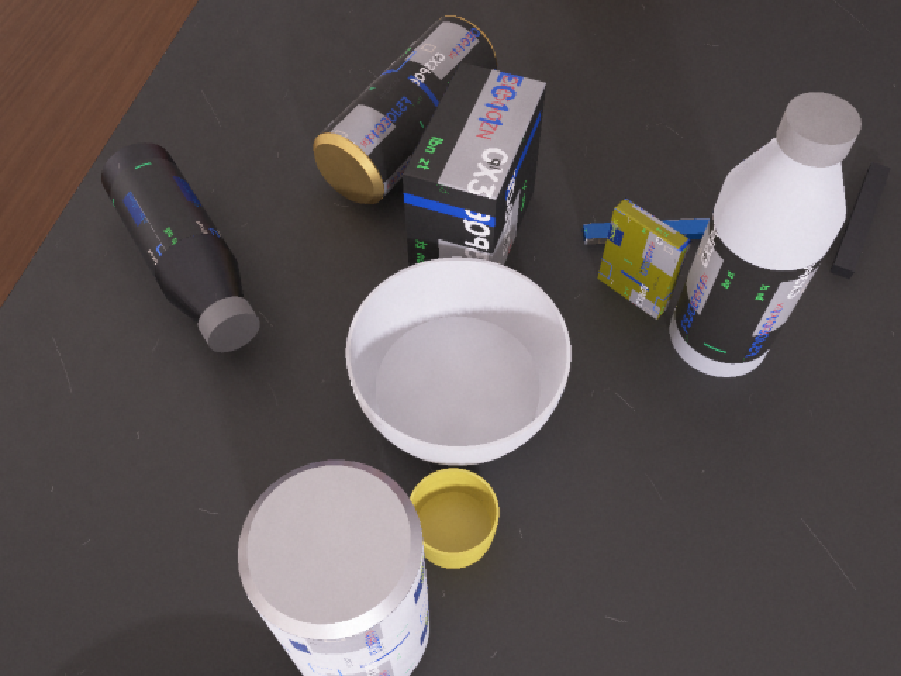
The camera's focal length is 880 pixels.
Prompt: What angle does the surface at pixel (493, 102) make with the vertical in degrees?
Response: 90°

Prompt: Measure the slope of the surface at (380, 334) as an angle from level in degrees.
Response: 69°

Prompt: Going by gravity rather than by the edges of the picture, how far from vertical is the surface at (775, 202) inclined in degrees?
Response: 24°

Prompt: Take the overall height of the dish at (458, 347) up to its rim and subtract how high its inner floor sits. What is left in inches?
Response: 1.6 inches

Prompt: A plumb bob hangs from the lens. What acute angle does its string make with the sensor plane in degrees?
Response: 58°

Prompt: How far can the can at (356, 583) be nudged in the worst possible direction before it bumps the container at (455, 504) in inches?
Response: 0.4 inches

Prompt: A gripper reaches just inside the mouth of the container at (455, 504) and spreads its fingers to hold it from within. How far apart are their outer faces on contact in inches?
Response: 1.6 inches

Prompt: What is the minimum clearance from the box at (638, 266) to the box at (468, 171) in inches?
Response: 2.2 inches

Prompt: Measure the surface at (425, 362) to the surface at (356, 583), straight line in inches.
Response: 7.7 inches

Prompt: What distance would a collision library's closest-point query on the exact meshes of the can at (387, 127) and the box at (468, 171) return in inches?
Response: 0.7 inches

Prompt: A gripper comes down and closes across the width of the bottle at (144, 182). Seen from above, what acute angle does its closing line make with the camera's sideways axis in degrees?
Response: 32°

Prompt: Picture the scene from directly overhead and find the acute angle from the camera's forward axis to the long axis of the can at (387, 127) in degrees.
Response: 34°

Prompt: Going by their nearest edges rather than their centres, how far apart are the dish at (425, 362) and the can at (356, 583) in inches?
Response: 1.8 inches

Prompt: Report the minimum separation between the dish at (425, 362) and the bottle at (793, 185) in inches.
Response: 2.7 inches

